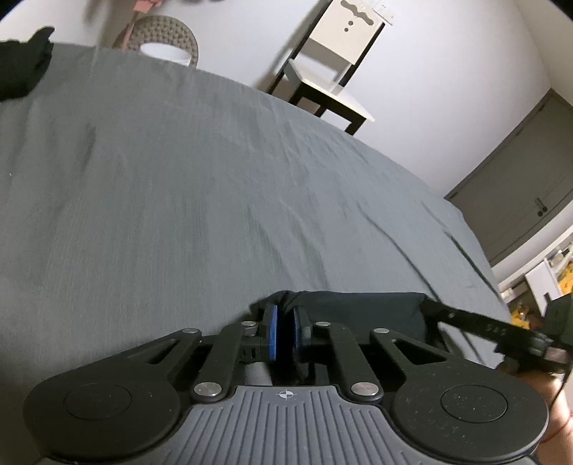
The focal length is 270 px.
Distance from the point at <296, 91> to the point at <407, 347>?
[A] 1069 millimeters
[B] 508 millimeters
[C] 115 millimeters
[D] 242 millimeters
[A] 1069 millimeters
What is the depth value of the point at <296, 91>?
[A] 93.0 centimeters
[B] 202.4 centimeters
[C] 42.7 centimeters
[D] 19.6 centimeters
[A] 93.0 centimeters
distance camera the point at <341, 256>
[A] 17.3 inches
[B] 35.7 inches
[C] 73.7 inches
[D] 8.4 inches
[D] 8.4 inches
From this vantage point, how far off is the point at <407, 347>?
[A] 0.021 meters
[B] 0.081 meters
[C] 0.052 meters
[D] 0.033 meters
[B] 0.081 meters
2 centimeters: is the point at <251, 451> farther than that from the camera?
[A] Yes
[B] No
[A] Yes
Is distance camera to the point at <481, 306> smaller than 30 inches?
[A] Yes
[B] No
[A] Yes
